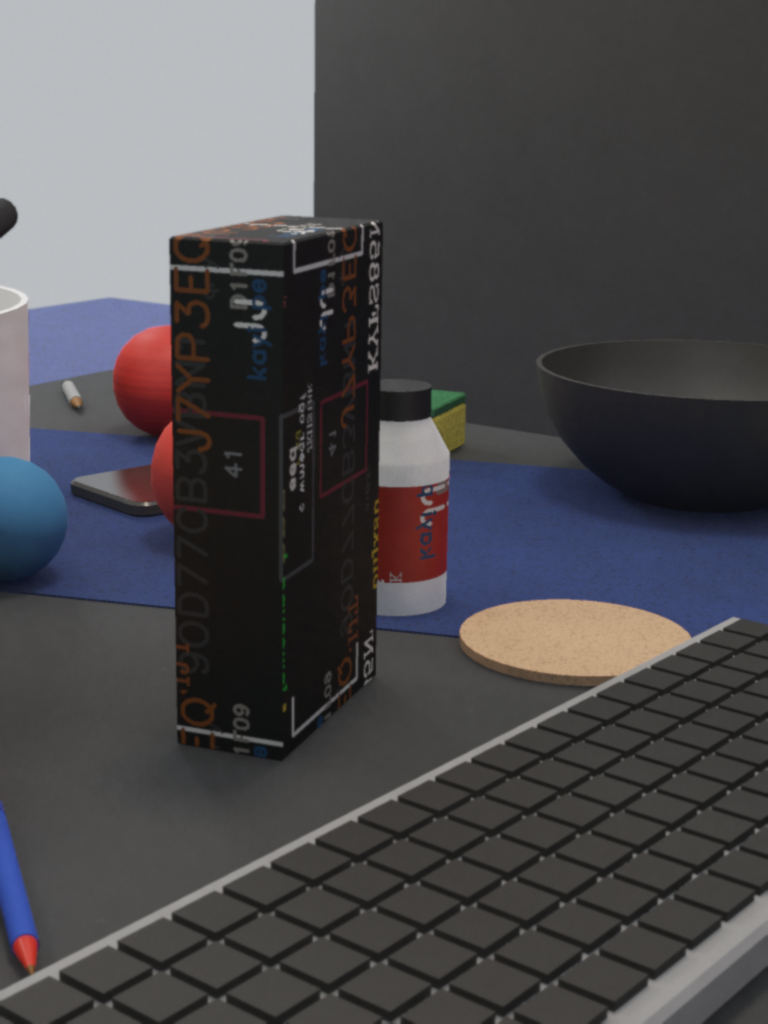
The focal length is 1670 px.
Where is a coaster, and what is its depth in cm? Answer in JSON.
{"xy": [567, 640], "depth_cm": 68.8}
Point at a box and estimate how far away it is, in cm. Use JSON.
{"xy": [274, 476], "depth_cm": 55.0}
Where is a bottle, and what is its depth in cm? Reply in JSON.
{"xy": [411, 502], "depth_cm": 71.5}
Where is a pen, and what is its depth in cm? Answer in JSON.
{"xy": [71, 394], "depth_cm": 115.6}
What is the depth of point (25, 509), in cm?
73.9
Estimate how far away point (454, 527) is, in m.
0.868
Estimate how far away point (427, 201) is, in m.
1.429
